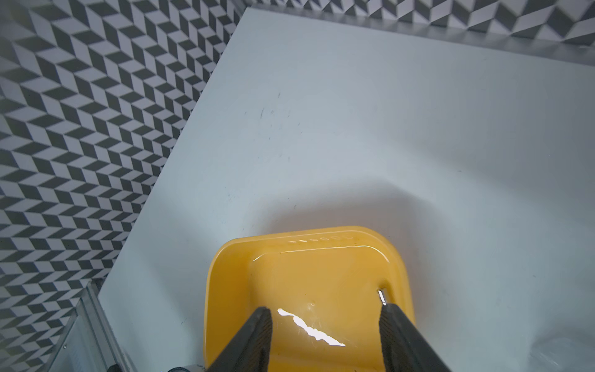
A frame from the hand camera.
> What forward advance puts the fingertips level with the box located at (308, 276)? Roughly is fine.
14 centimeters from the fingertips.
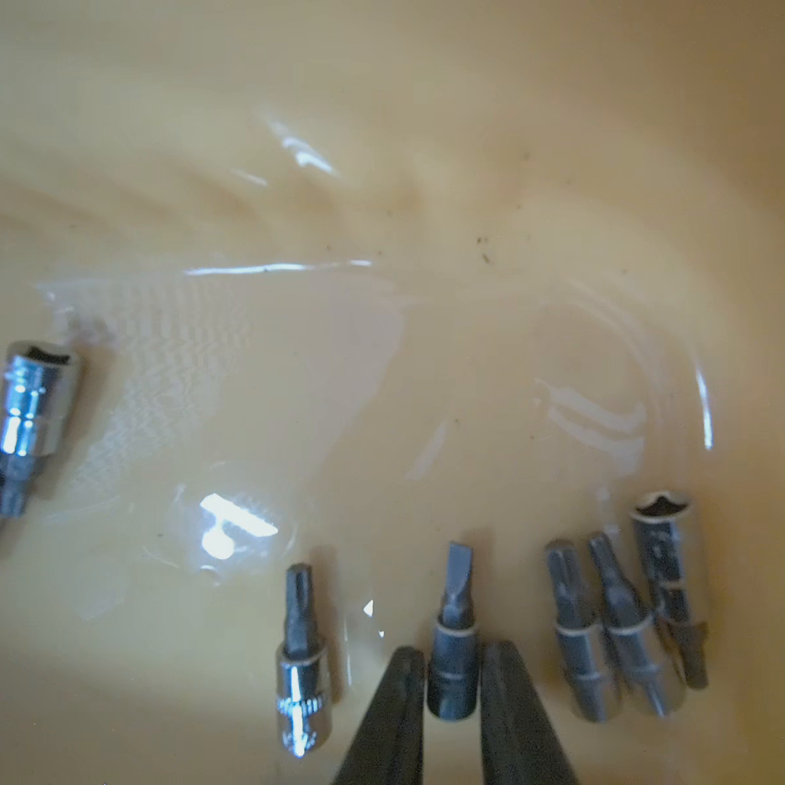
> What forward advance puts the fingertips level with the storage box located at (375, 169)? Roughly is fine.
3 centimeters from the fingertips.
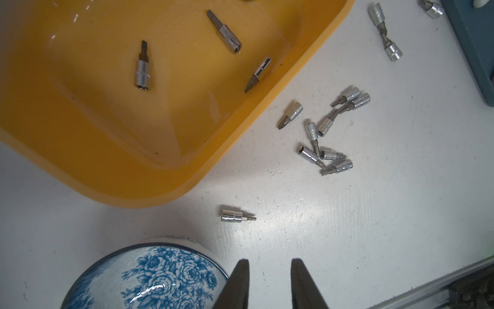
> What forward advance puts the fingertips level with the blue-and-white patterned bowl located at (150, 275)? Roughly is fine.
4 centimeters from the fingertips.
